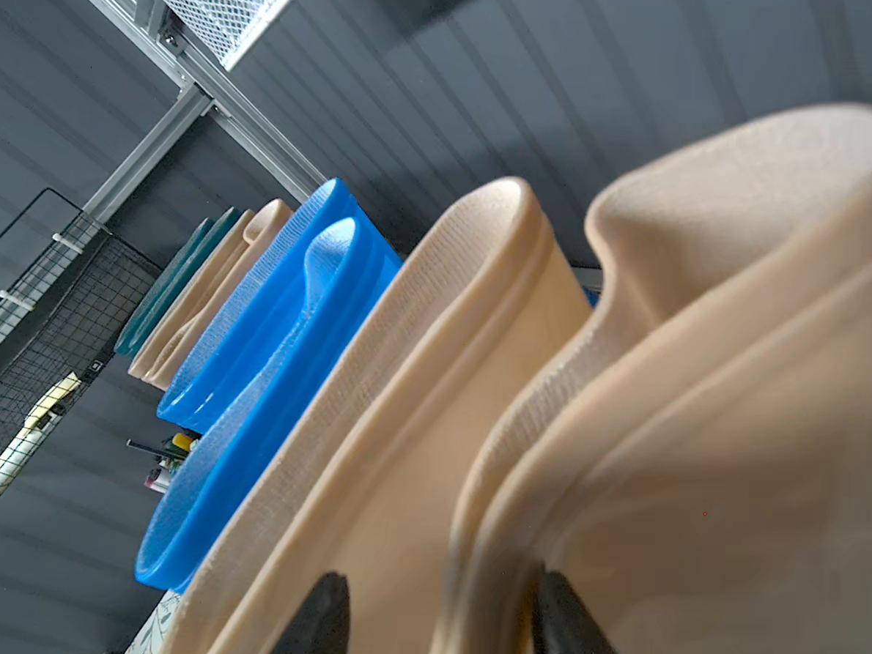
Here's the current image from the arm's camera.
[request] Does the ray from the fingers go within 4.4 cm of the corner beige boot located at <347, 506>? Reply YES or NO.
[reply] YES
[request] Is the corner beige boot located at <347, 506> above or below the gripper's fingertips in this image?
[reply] above
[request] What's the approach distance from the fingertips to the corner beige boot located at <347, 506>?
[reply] 3.4 cm
